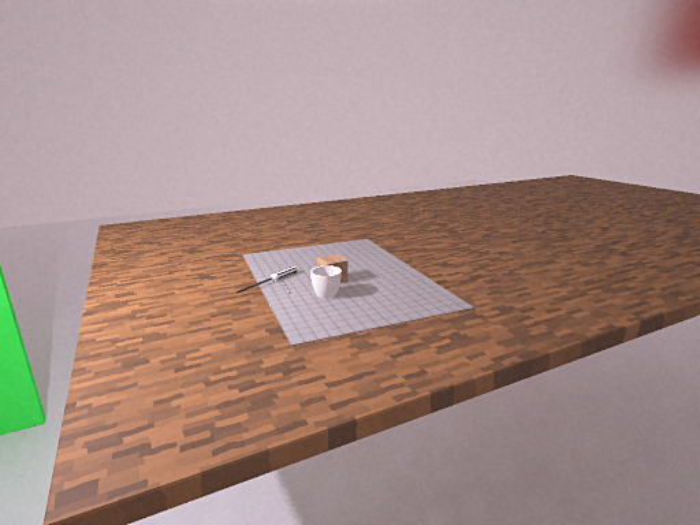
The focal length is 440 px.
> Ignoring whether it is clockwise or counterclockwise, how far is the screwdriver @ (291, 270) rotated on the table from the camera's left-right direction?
52 deg
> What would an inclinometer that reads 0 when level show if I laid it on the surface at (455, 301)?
1 deg
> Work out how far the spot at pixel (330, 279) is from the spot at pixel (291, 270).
14.3 centimetres
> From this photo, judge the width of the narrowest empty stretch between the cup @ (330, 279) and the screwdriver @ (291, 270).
8.8 centimetres
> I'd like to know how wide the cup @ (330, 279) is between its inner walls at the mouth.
4.8 centimetres
